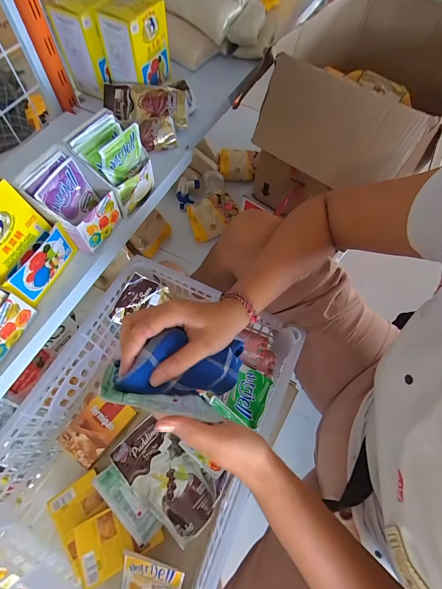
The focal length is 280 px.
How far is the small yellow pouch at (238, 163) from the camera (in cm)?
107.4
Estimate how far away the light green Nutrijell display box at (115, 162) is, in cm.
42.7
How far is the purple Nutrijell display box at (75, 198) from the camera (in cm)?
40.0
